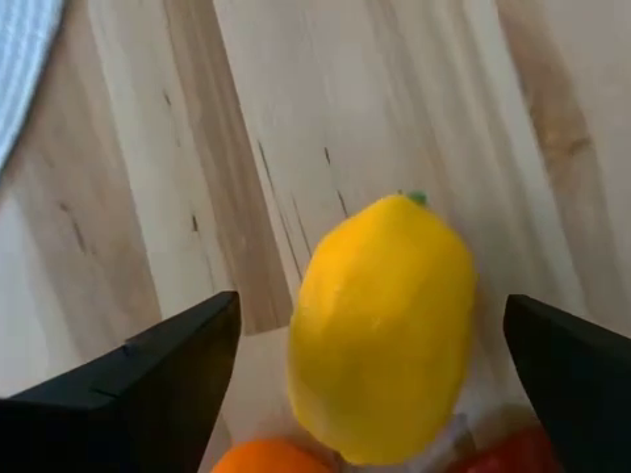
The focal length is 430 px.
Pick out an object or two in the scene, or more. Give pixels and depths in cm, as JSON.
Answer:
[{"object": "lemon", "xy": [377, 326], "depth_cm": 9.1}]

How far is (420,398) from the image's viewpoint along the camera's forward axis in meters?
0.094

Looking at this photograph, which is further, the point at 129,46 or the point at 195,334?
the point at 129,46

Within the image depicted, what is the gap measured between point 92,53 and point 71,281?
0.263 feet

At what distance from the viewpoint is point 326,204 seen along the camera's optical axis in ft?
0.454

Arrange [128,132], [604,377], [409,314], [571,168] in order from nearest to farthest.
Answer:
[604,377] < [409,314] < [571,168] < [128,132]

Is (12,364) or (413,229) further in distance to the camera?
(12,364)

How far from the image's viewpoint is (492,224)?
130 millimetres

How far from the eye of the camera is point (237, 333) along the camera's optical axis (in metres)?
0.106

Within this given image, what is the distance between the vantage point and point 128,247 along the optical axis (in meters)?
0.149

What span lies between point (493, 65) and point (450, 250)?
0.068m

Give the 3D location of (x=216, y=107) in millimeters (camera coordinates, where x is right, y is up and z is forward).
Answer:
(-33, 43, 146)

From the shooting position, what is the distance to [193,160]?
146 millimetres

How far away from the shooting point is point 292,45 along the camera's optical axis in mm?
142

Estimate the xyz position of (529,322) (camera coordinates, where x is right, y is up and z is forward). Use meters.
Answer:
(0.048, -0.019, 0.093)

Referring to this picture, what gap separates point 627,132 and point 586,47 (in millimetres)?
29

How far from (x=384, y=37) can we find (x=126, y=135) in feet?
0.305

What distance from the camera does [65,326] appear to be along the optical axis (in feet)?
0.500
